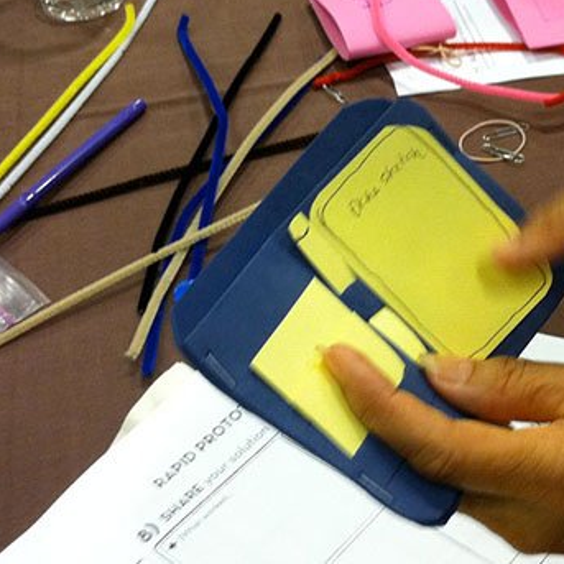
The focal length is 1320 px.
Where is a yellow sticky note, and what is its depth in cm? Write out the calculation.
Pixel: (428, 242)
Edges: (354, 158), (507, 332)
Apparent size = √((507 - 354)² + (332 - 158)²) = 232 px
Real size ≈ 9.9 cm
Distance from the camera = focal length × real size / apparent size = 1320 × 9.9 / 232 = 56.3 cm
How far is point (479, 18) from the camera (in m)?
0.843
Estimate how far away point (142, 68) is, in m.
0.801
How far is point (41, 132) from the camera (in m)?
0.754
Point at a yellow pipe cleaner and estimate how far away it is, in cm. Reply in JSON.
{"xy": [20, 148], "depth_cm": 74.2}
